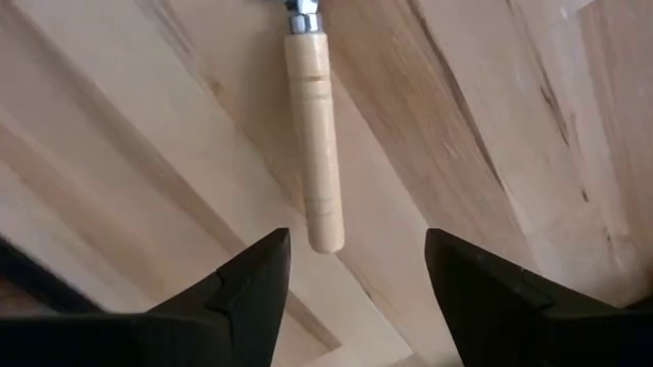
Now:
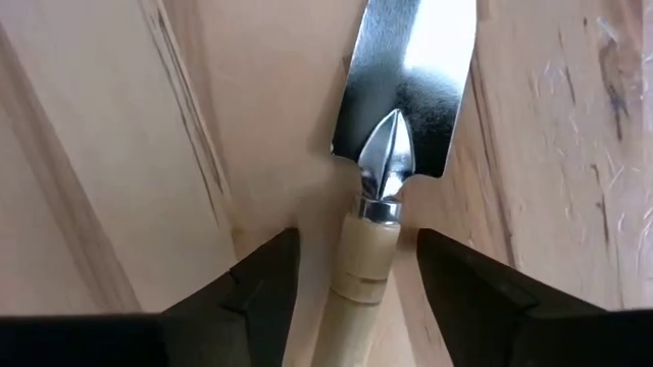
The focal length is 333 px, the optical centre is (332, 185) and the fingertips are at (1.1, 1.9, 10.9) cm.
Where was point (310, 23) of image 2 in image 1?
out of view
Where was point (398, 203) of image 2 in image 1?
[318, 14]
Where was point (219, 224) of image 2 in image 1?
[200, 84]
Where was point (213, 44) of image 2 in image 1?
out of view
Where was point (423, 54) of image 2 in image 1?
out of view
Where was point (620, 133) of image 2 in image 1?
out of view
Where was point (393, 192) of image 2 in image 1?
[312, 11]
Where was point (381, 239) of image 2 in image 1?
[312, 45]
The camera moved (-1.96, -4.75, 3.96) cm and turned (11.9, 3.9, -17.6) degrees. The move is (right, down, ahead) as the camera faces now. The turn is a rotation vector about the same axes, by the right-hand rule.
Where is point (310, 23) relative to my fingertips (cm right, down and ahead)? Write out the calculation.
Same point in image 1: out of view, so can't triangulate
Estimated depth ≈ 10.2 cm
Right of the camera = (x - centre x) * depth / focal length = (310 - 332) * 10.2 / 333 = -0.7 cm
Down from the camera = (y - centre y) * depth / focal length = (23 - 185) * 10.2 / 333 = -5.0 cm
Offset = (right, down, depth) - fingertips = (-0.7, -5.0, 10.2) - (1.1, 1.9, 10.9) = (-1.8, -6.9, -0.7) cm
If I closed now, would that point be between the fingertips? no
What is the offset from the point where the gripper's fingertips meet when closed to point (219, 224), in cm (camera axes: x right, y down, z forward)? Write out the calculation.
Same point in image 1: (200, 84)
Lens distortion: small
Without the rotation = (200, 84) rotated by (-11.9, -3.9, 17.6) degrees = (207, 116)
Parallax in y = 116 - 224 = -108 px
Pixels from centre = 116 - 185 = -69 px
Depth = (focal length * move down - pixels from centre * move ahead) / parallax = (333 * (-4.75) - (-69) * 3.96) / (-108) = (-1581.75 - (-273.24)) / (-108) = -1308.51 / (-108) = 12.1 cm
Right of the camera = (x - centre x) * depth / focal length = (219 - 332) * 12.1 / 333 = -4.1 cm
Down from the camera = (y - centre y) * depth / focal length = (224 - 185) * 12.1 / 333 = 1.4 cm
Offset = (right, down, depth) - fingertips = (-4.1, 1.4, 12.1) - (1.1, 1.9, 10.9) = (-5.2, -0.5, 1.2) cm
If I closed now, would that point be between the fingertips? no
